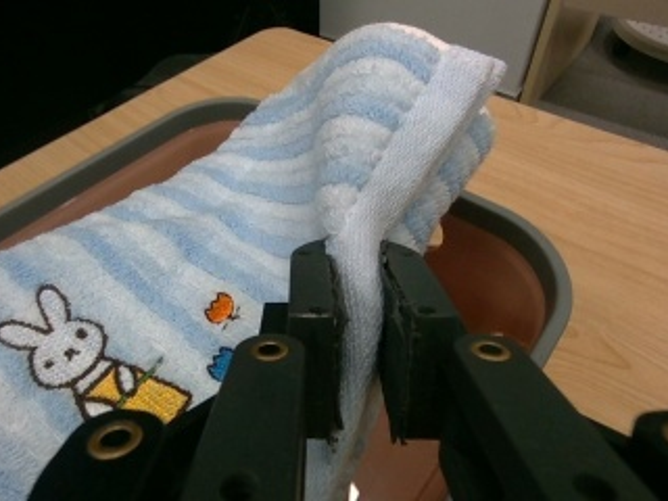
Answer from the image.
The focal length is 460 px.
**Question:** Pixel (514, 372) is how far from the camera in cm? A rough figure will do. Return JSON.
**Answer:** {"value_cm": 7}

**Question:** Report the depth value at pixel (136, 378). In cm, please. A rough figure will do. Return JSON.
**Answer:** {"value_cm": 9}

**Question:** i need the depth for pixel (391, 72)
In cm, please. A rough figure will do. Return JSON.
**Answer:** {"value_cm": 13}

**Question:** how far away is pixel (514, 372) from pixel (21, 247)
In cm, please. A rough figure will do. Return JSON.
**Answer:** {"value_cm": 12}

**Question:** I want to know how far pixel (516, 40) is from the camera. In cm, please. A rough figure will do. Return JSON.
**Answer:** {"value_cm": 122}

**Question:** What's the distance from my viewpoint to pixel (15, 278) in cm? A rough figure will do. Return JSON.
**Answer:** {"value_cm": 11}

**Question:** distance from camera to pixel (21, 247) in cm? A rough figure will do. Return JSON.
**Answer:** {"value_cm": 11}

